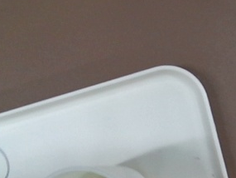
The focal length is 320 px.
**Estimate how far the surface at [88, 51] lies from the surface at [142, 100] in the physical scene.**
about 6.4 cm

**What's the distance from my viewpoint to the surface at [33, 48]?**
about 30.1 cm

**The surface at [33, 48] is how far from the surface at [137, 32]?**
about 9.5 cm

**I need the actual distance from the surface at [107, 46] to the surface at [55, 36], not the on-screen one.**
about 4.9 cm

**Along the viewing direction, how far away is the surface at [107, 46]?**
about 28.1 cm

